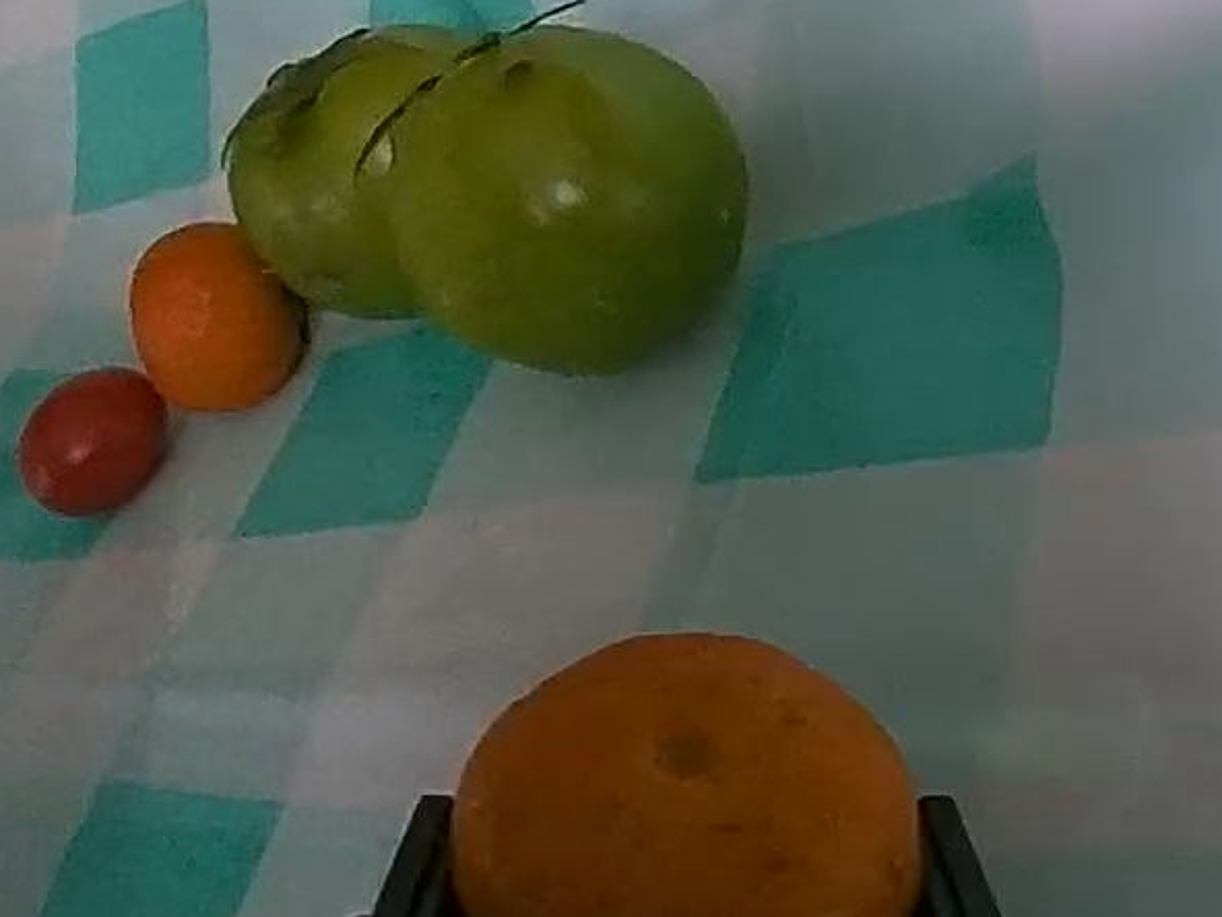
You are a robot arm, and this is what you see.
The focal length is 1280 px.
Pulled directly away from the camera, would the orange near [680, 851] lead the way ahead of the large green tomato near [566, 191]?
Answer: no
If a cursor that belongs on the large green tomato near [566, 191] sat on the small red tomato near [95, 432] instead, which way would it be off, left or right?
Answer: left
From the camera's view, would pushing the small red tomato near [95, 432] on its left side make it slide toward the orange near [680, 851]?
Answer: yes
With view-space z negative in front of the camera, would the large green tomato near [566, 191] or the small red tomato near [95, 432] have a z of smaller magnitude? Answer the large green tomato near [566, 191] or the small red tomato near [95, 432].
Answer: the large green tomato
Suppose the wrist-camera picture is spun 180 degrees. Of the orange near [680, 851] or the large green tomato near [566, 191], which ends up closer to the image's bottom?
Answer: the large green tomato
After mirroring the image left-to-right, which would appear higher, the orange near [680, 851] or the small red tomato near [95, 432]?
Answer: the small red tomato
